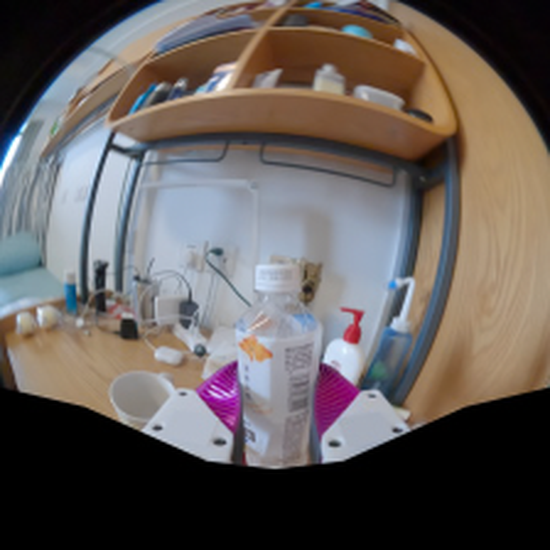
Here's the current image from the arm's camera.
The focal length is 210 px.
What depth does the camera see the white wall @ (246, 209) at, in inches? 23.1in
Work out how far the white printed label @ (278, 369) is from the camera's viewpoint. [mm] 98mm
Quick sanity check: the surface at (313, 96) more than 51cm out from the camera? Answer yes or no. No
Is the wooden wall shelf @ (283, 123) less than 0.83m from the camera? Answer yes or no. Yes
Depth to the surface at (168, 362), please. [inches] 15.1in
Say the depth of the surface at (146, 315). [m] 0.504m
